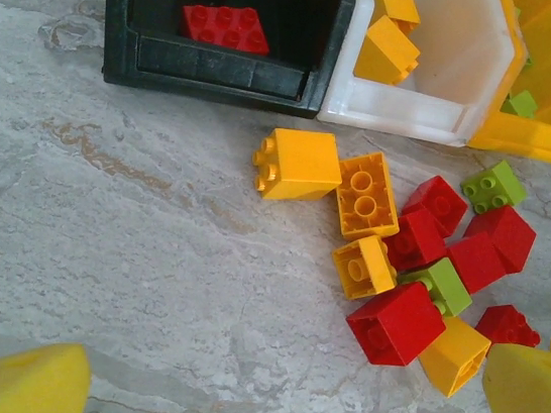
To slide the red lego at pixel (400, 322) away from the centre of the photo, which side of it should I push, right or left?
left
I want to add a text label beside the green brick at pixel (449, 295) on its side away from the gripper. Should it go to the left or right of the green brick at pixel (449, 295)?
right
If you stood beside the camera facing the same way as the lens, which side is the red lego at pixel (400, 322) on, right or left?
right
